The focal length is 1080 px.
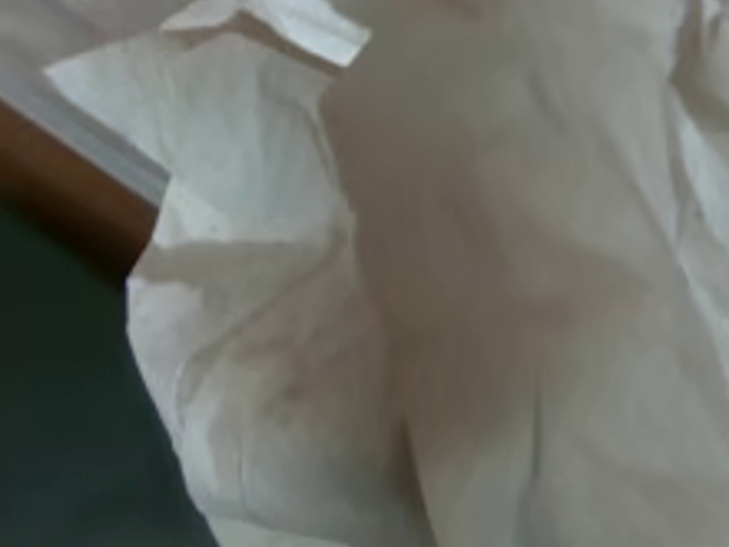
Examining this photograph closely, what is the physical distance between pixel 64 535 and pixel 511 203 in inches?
11.55

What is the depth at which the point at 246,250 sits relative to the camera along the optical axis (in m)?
0.109

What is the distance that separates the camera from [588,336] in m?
0.081

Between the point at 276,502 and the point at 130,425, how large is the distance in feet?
0.843

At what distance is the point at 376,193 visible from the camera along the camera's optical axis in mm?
92

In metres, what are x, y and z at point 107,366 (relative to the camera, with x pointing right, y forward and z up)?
(-0.075, 0.344, -0.027)

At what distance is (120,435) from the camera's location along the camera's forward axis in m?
0.344

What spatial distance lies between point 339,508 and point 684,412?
0.031 metres

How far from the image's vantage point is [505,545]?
0.079 meters

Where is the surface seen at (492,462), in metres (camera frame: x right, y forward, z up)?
(0.010, 0.081, -0.014)

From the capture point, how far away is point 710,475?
0.080 meters

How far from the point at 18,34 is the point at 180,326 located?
258mm

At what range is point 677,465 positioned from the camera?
0.080 m

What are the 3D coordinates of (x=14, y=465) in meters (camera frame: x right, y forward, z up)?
(-0.102, 0.351, -0.057)

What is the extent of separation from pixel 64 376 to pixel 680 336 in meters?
0.289

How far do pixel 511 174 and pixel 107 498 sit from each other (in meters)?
0.284

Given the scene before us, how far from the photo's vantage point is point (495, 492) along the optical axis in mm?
80

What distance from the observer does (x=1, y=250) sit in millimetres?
348
